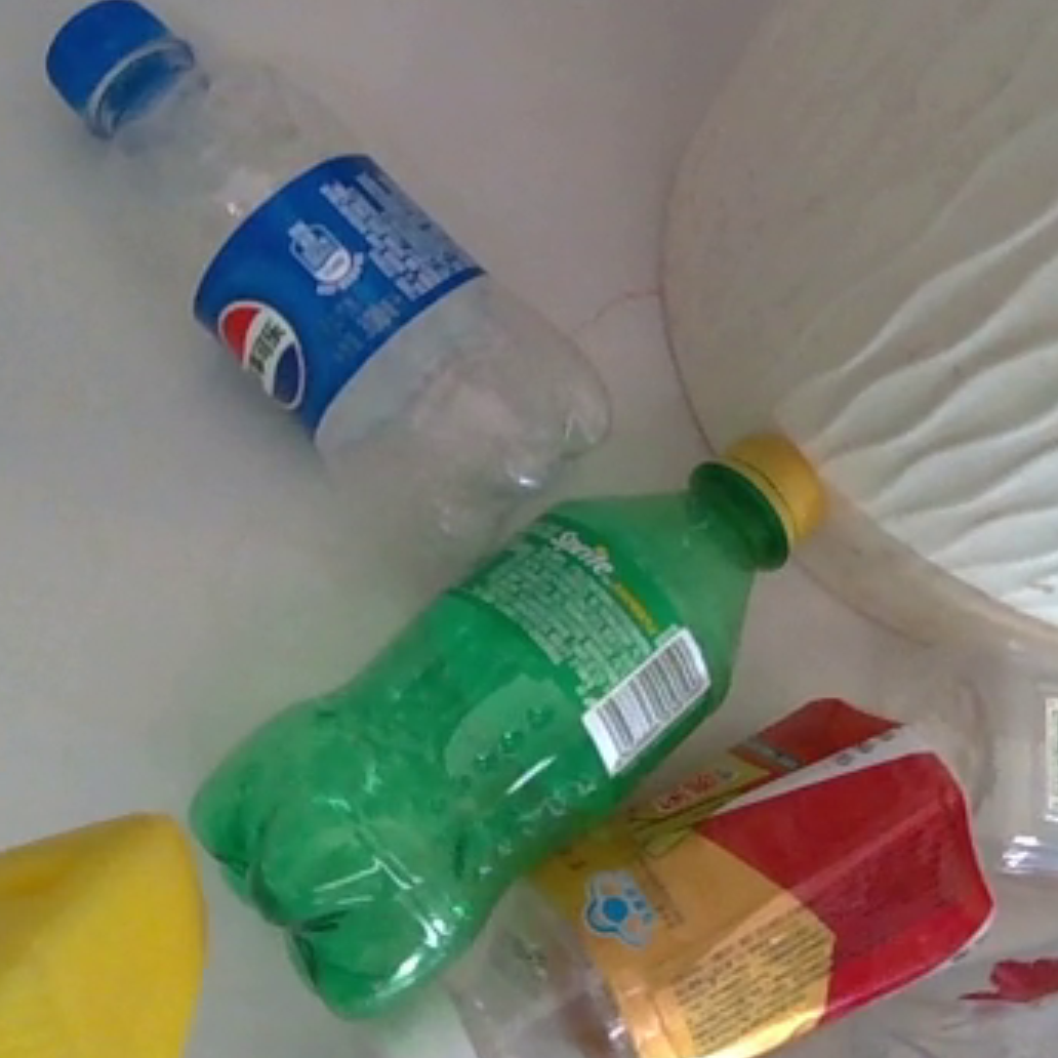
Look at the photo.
Input: With x growing to the right, is centre_x minus the red-labelled bottle @ (795, 905)'s x greater than zero?
Output: No.
Input: Which way would a fan aimed from the red-labelled bottle @ (795, 905) at the green bottle @ (472, 751) push the air, left or right as seen by the camera?
Output: Left.
